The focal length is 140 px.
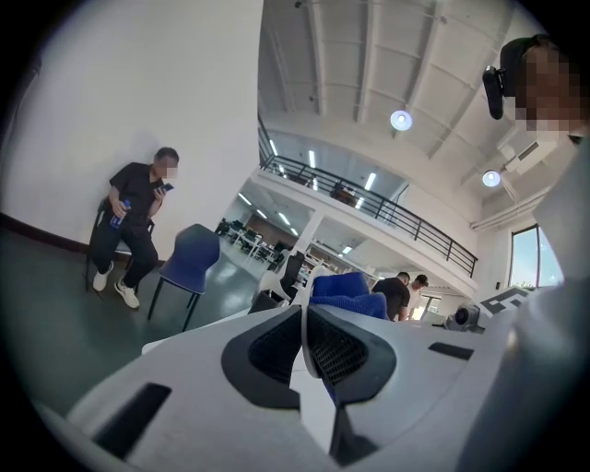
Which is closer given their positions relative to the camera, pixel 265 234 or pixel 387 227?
pixel 387 227

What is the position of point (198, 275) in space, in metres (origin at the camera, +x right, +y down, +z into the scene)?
(-0.942, 0.363, 1.100)

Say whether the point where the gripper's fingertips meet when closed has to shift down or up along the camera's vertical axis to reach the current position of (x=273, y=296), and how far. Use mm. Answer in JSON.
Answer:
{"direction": "down", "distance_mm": 209}

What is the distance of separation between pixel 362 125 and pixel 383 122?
2.457 feet

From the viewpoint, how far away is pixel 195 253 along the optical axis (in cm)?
112.8

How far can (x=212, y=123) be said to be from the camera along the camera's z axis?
1.063 meters

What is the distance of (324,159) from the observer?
230.34 inches

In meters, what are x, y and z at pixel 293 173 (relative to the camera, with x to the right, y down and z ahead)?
(-0.225, -2.153, 4.541)

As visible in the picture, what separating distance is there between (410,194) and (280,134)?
219.69 inches

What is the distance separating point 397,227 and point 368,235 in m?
1.189

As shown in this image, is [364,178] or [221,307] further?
[364,178]

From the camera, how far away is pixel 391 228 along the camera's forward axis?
3.181 metres

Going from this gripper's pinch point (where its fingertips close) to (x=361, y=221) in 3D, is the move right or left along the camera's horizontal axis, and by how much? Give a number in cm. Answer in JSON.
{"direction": "right", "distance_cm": 157.7}

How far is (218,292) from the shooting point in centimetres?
205.1

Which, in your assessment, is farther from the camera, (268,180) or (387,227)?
(268,180)

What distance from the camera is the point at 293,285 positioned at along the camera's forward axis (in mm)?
2856

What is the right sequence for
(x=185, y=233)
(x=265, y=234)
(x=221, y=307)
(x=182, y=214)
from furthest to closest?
1. (x=265, y=234)
2. (x=221, y=307)
3. (x=182, y=214)
4. (x=185, y=233)

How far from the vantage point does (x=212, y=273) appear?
100.81 inches

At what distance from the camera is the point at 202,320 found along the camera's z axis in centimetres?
127.5

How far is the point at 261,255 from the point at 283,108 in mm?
6736

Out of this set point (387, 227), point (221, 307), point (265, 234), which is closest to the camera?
point (221, 307)

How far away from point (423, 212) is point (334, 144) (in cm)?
372.8

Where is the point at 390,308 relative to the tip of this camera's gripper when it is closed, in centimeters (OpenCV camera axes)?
(110.2, 83.8, 131.5)

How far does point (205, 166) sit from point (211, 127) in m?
0.434

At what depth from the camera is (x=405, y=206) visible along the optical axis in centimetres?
368.8

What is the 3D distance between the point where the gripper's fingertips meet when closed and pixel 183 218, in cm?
191.9

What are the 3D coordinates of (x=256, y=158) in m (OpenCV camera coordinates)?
(-0.692, -1.249, 1.997)
